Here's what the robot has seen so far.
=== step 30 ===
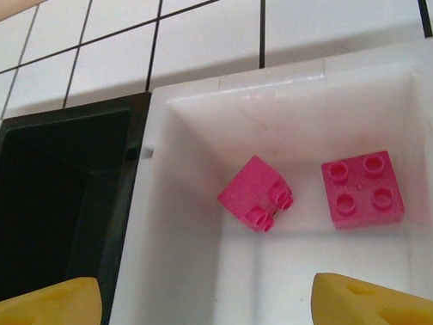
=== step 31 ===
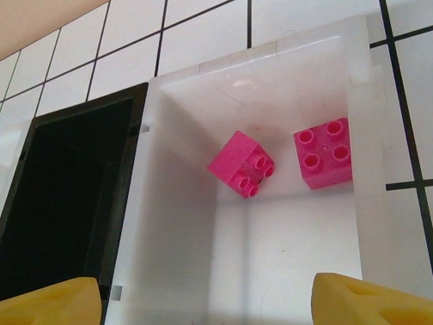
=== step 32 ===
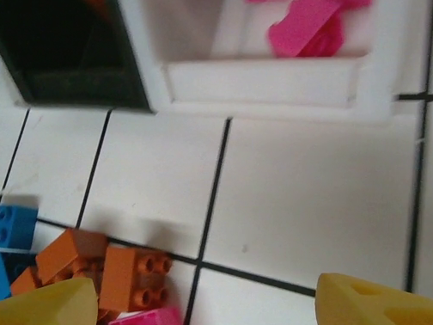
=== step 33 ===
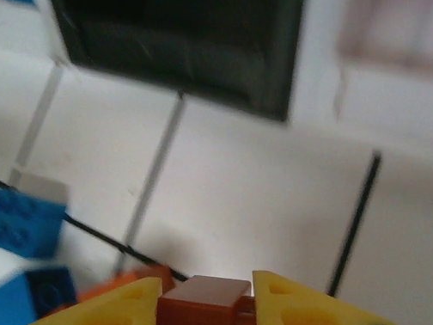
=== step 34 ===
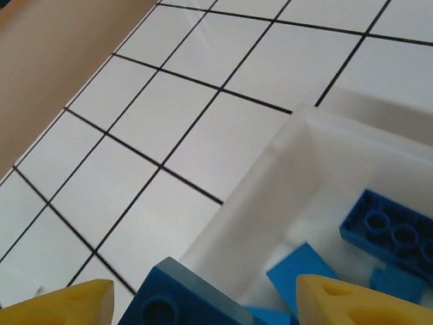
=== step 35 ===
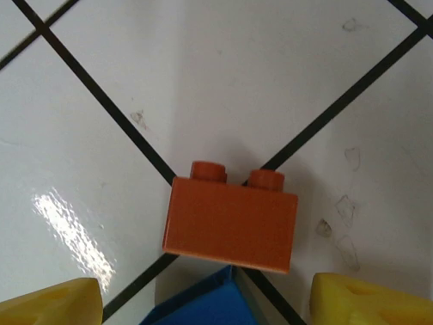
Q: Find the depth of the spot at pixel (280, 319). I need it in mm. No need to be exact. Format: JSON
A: {"result_mm": 109}
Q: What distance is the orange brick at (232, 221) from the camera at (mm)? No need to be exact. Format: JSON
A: {"result_mm": 84}
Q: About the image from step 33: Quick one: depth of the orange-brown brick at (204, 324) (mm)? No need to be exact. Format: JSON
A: {"result_mm": 65}
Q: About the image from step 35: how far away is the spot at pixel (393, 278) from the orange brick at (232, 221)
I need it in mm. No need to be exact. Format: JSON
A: {"result_mm": 62}
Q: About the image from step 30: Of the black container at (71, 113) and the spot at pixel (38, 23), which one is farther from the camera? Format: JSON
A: {"result": "spot at pixel (38, 23)"}
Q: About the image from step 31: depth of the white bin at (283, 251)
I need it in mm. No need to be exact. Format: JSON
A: {"result_mm": 204}
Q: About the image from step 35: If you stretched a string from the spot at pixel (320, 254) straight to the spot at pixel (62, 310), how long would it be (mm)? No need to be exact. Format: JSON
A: {"result_mm": 78}
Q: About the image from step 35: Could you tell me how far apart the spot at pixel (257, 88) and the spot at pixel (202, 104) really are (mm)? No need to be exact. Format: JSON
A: {"result_mm": 20}
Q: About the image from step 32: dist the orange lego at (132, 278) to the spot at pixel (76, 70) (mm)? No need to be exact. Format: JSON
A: {"result_mm": 133}
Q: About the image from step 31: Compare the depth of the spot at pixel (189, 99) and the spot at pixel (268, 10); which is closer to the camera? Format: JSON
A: {"result": "spot at pixel (189, 99)"}
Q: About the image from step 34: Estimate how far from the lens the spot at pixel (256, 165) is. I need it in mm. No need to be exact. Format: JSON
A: {"result_mm": 197}
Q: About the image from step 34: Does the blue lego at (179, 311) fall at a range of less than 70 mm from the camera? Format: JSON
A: {"result": false}
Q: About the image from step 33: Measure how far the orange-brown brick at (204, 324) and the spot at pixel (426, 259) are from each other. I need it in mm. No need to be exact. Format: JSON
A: {"result_mm": 107}
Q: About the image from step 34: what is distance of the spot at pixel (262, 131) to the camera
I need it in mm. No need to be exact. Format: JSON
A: {"result_mm": 304}
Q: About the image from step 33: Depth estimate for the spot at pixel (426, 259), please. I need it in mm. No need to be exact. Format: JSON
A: {"result_mm": 133}
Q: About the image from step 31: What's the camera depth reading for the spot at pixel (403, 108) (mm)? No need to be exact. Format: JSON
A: {"result_mm": 207}
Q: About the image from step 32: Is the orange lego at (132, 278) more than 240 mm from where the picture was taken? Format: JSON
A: {"result": false}
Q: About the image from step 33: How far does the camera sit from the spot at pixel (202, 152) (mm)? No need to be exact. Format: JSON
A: {"result_mm": 174}
